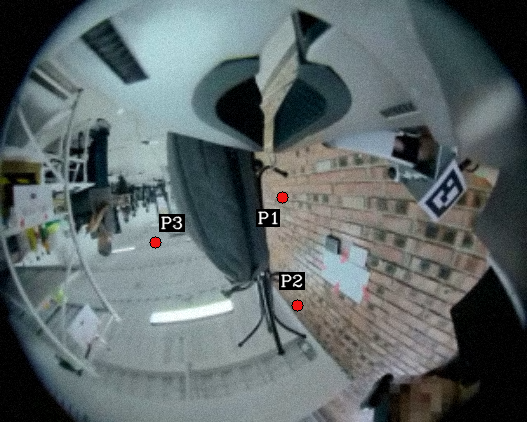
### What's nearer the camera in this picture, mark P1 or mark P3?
mark P1

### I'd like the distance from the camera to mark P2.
1067 millimeters

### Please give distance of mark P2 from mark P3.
4449 millimeters

